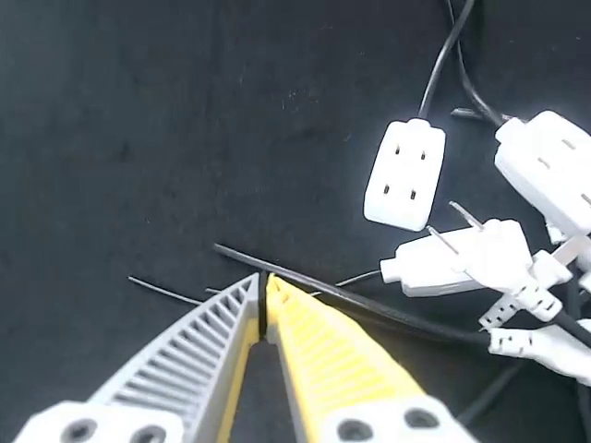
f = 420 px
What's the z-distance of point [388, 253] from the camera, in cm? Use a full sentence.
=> Seen from the camera, point [388, 253] lies at a depth of 19.7 centimetres.
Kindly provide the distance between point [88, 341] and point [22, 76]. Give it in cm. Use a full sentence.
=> The real-world distance between point [88, 341] and point [22, 76] is approximately 18.2 centimetres.
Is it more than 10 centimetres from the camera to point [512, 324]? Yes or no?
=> yes
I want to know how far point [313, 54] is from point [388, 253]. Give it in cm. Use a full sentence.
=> The real-world distance between point [313, 54] and point [388, 253] is approximately 12.3 centimetres.
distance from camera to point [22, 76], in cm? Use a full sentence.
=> The distance from the camera to point [22, 76] comes out to 27.4 centimetres.
